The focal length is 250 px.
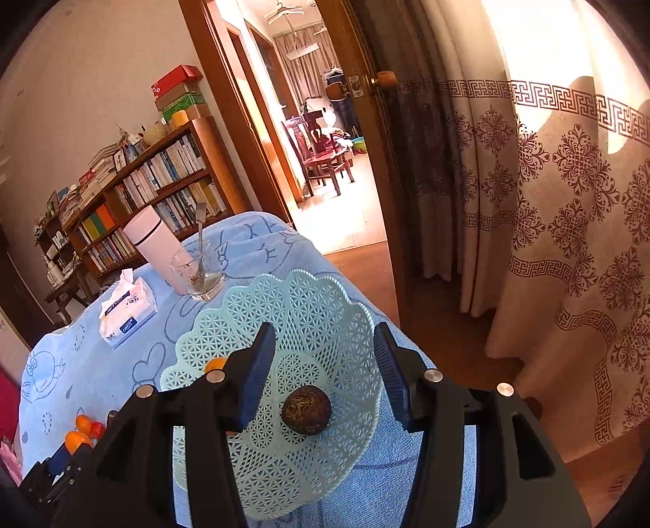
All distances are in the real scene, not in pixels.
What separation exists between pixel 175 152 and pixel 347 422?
4.525 ft

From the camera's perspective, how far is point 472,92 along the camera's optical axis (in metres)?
0.43

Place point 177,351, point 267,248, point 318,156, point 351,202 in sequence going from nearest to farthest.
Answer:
1. point 177,351
2. point 267,248
3. point 351,202
4. point 318,156

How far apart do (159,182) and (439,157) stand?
4.562 feet

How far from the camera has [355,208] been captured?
223.1 cm

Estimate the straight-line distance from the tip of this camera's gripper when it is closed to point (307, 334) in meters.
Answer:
0.10

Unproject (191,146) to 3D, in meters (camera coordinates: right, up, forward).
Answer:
(-0.655, 0.605, 1.029)

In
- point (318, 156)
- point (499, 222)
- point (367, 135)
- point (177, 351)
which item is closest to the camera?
point (177, 351)

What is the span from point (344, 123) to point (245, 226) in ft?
13.74

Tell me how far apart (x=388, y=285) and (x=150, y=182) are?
1.49 metres

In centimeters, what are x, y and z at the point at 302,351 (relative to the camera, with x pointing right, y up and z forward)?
(-1.8, -8.0, 22.6)

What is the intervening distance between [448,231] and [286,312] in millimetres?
897

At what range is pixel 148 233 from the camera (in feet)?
1.01

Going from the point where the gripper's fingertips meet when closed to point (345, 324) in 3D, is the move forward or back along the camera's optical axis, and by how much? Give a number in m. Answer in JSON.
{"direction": "forward", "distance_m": 0.063}

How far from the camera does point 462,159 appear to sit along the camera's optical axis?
1.876 feet

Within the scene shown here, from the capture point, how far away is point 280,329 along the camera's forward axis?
241 mm

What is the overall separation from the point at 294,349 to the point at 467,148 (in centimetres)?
66.1

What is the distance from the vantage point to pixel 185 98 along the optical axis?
2.918ft

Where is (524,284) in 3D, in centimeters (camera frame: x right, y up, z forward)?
(50.8, -4.7, 47.3)

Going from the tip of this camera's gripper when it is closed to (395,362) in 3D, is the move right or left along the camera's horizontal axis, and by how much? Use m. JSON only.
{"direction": "right", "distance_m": 0.027}

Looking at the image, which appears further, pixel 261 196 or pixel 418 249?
pixel 261 196

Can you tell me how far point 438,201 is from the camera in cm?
87.7

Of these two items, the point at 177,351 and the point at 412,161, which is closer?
the point at 177,351

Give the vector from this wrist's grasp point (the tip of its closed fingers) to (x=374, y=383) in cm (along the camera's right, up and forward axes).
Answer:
(3.2, -3.6, 1.1)

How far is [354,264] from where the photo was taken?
1.59 meters

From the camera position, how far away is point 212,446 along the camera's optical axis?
1.87 inches

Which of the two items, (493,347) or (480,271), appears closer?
(493,347)
